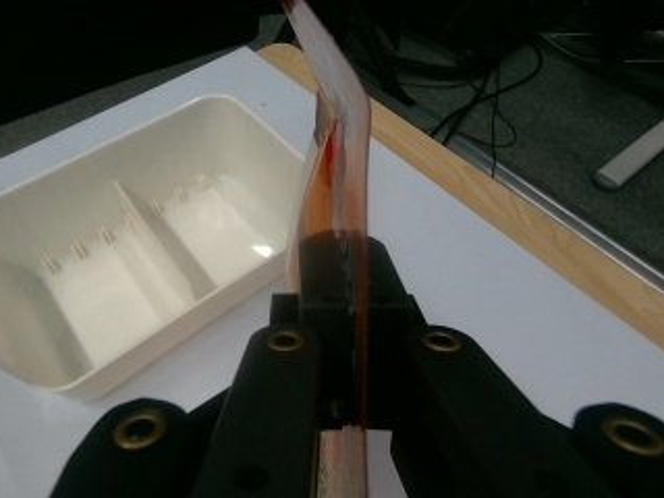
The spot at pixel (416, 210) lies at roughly 0.43 m from the camera.
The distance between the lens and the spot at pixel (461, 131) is 1.46 m.
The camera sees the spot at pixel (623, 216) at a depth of 1.29 m.
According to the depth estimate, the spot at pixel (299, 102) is 0.51 m from the camera.
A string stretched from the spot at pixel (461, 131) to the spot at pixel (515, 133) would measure 0.17 m.
